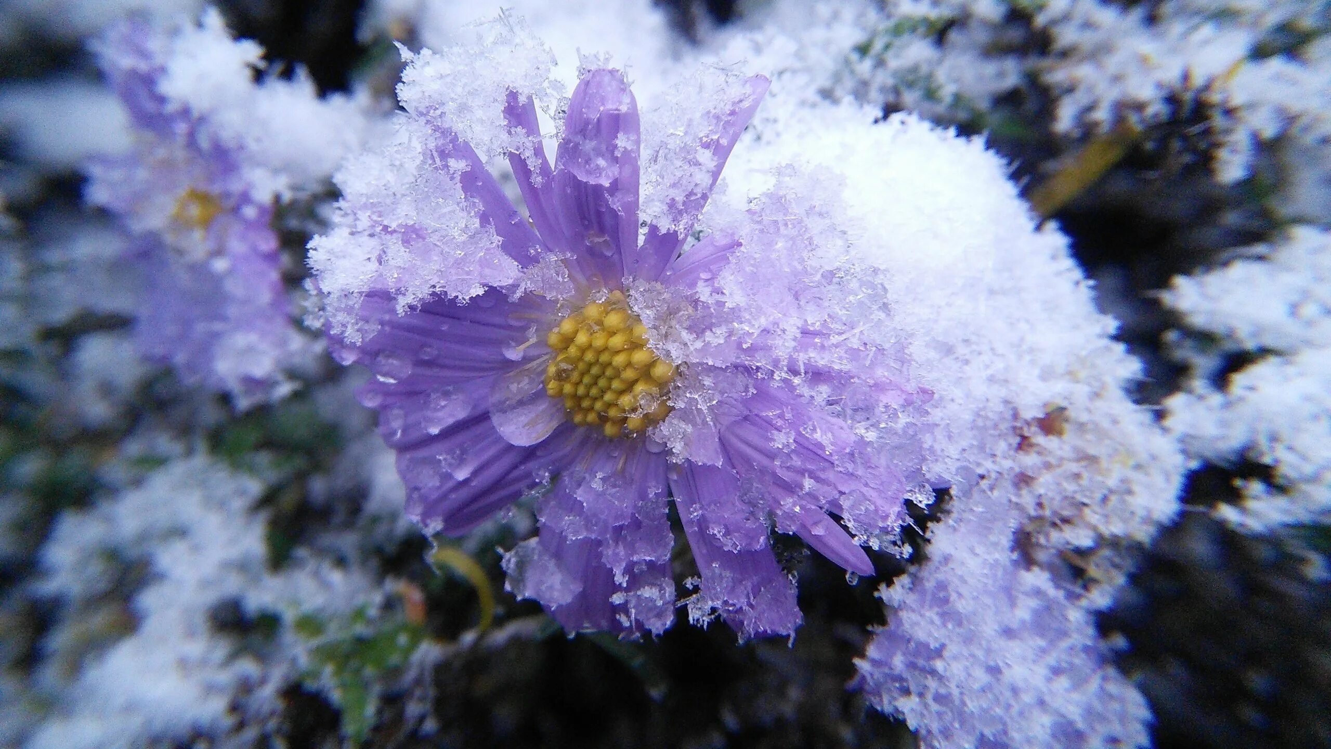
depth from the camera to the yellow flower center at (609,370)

about 51 mm

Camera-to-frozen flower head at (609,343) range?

about 51 mm

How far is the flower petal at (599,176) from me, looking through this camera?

about 44 mm

